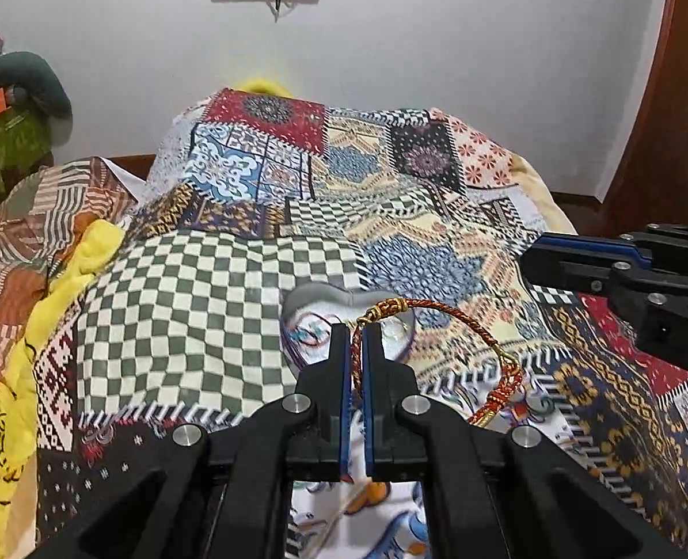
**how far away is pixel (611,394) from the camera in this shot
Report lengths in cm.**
It's about 22.6 centimeters away.

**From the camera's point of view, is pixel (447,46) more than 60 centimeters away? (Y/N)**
Y.

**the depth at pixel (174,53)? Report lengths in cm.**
Looks like 106.0 centimeters.

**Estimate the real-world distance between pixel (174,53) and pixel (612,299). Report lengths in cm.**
151.0 centimeters or so.

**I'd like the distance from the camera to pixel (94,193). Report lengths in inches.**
Close to 28.9 inches.

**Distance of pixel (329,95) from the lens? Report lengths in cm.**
About 131.0 centimeters from the camera.

